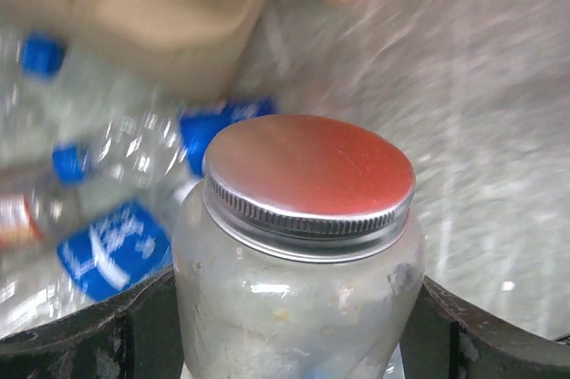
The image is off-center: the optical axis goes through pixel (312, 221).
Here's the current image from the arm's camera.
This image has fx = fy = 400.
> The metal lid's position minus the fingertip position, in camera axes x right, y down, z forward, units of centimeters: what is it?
(0.5, -2.5, -6.4)
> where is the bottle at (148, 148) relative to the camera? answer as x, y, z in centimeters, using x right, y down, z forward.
(-12.5, -5.6, 29.8)
